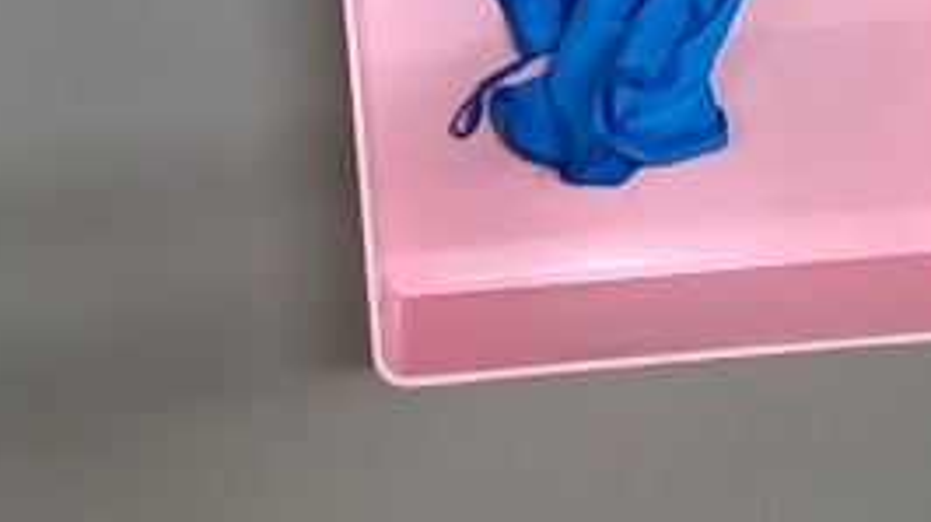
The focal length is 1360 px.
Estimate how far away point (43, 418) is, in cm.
67.9
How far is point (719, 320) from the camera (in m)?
0.616
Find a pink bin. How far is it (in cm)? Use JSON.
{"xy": [729, 331], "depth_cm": 60.3}
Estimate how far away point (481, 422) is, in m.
0.678
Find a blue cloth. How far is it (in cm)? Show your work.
Position in the image: (607, 1)
Opposite edges: (500, 7), (745, 3)
Size in pixels = sqrt((745 - 500)^2 + (7 - 3)^2) = 245 px
Real size: about 11.0 cm
Depth = focal length * real size / size in pixels = 1360 * 11.0 / 245 = 61.1 cm
